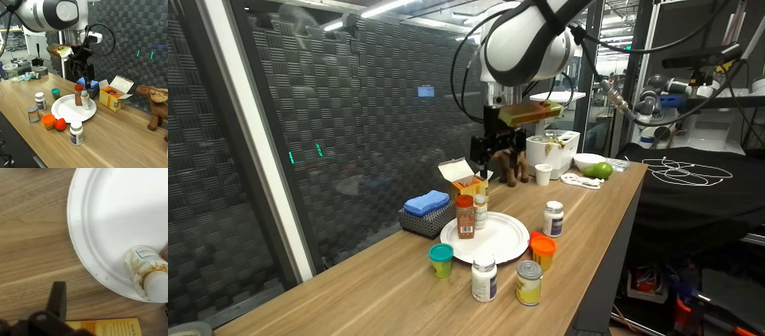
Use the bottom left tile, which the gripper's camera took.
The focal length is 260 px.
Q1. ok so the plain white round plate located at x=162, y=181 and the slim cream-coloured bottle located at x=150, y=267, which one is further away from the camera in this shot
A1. plain white round plate

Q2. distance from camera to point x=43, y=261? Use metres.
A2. 0.331

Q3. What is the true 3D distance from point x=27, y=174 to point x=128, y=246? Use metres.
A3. 0.141

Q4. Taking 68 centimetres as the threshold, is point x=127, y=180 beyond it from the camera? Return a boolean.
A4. false

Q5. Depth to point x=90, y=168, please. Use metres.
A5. 0.267

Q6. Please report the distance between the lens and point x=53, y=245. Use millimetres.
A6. 322

